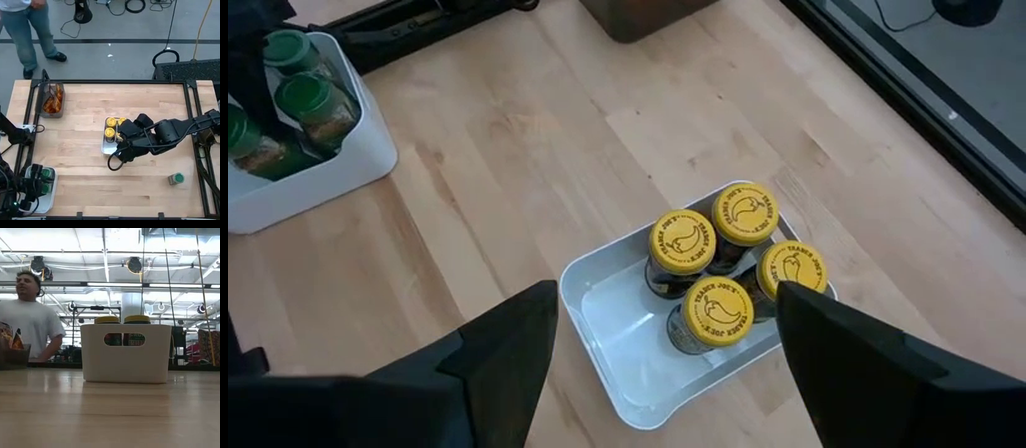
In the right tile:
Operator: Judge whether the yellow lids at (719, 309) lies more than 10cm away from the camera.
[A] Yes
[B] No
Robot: [A] Yes
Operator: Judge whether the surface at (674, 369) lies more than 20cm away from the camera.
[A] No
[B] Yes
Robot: [B] Yes
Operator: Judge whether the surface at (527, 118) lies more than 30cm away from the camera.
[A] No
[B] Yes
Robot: [B] Yes
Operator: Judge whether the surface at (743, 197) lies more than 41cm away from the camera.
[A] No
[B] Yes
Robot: [A] No
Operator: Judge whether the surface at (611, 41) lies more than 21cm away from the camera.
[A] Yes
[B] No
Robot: [A] Yes
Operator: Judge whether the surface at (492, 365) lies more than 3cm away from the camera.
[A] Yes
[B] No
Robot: [A] Yes
